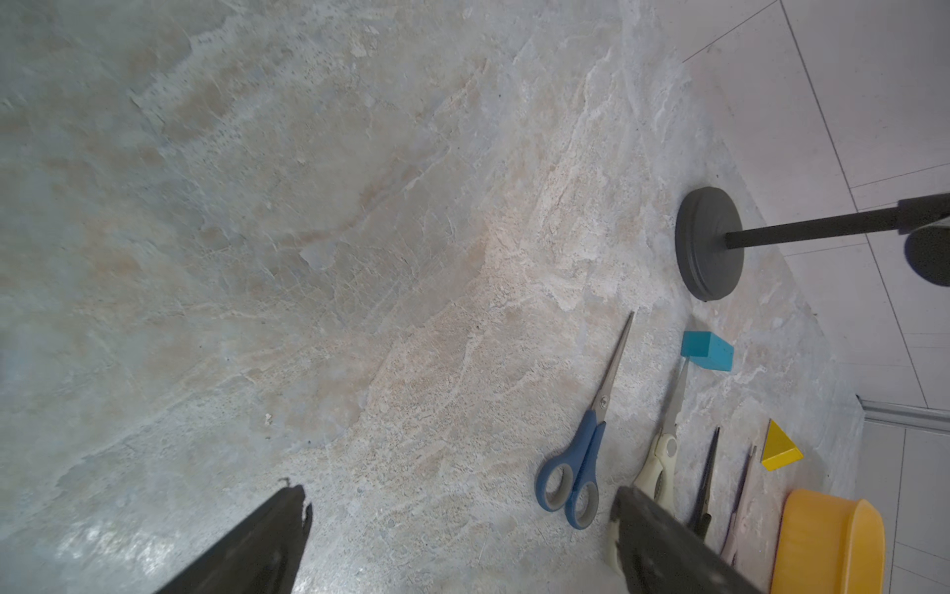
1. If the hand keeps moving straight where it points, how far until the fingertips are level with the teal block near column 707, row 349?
20.4cm
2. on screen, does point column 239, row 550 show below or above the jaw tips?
below
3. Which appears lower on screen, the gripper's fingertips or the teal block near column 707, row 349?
the gripper's fingertips
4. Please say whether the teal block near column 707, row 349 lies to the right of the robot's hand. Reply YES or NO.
YES
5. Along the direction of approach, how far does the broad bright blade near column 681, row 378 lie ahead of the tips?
19.8cm
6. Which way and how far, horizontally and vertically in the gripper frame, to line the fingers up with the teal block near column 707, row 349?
right by 23.3cm and down by 8.5cm
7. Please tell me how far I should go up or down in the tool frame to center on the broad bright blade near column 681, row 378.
down by 11.3cm
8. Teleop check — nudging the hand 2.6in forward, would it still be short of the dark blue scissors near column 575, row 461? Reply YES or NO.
YES
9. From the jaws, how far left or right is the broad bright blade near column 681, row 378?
right by 21.3cm
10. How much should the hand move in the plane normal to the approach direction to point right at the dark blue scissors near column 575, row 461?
right by 8.4cm and down by 11.7cm
